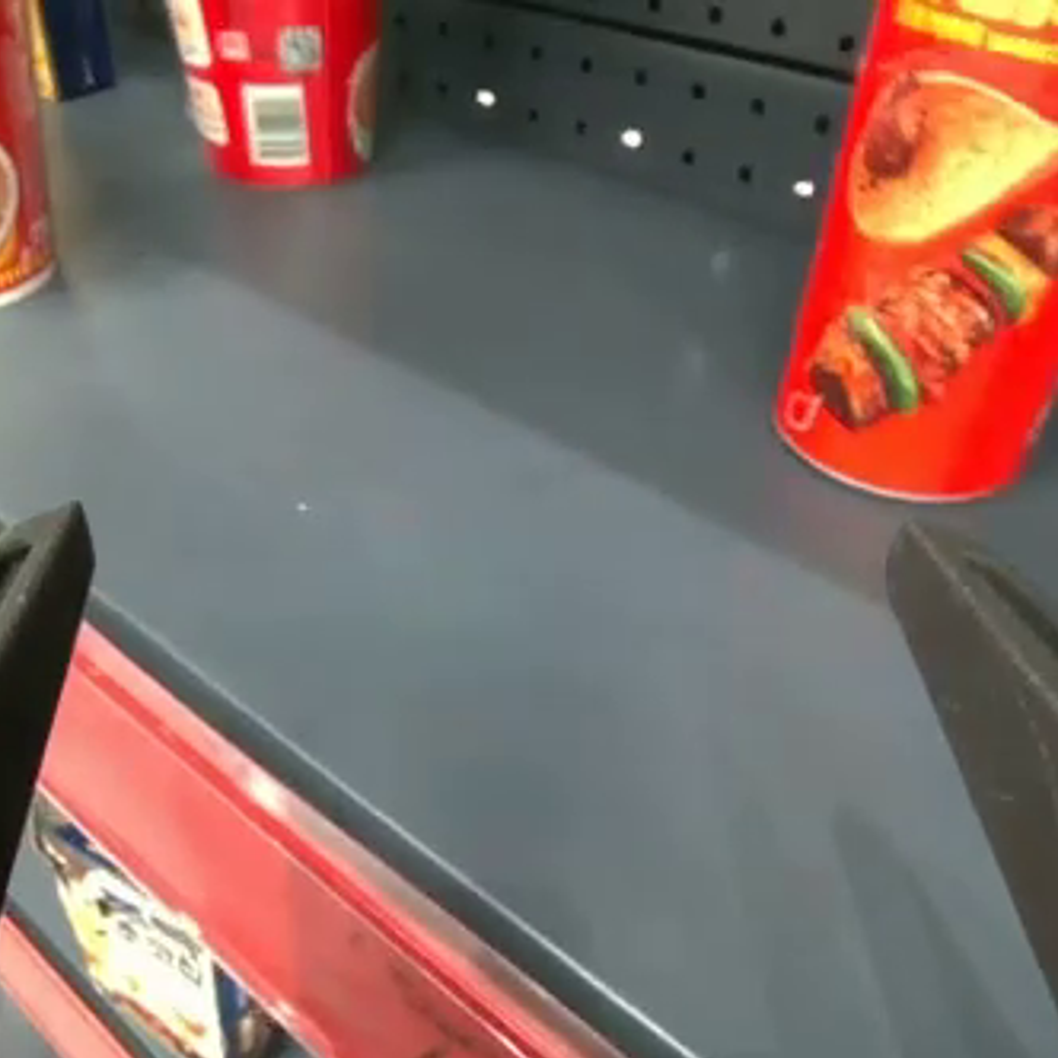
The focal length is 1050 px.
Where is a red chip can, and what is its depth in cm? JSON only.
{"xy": [275, 52], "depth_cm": 34.5}
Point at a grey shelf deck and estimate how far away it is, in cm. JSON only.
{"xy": [485, 572], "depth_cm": 23.1}
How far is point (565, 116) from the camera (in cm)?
40.0
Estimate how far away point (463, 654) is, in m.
0.214
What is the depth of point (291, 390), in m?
0.280
